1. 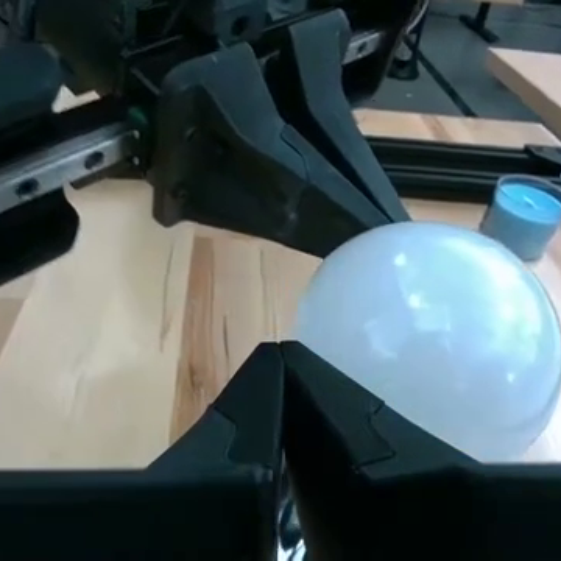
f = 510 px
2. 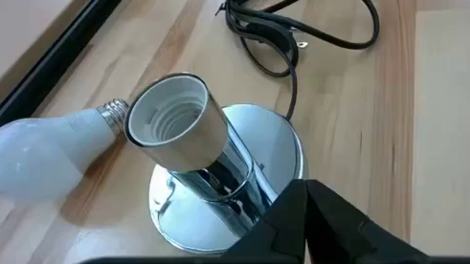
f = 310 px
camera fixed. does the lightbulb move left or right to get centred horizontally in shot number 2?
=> Right
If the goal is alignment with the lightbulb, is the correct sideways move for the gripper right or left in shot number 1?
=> Right
